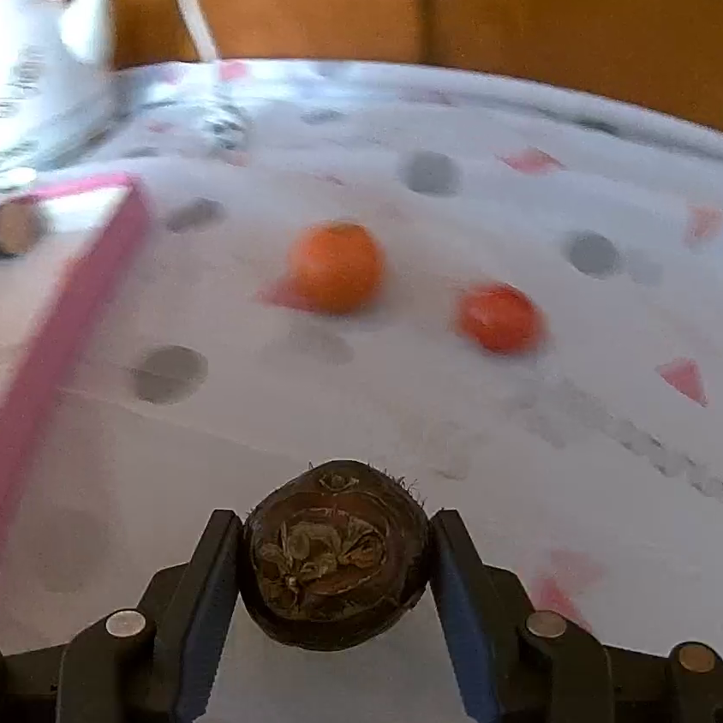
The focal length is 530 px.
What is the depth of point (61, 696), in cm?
5.6
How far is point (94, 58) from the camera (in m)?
0.34
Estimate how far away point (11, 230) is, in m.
0.27
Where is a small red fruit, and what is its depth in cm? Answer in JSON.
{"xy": [498, 316], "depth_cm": 19.1}
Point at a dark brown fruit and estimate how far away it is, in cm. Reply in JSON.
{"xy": [336, 559], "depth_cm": 10.0}
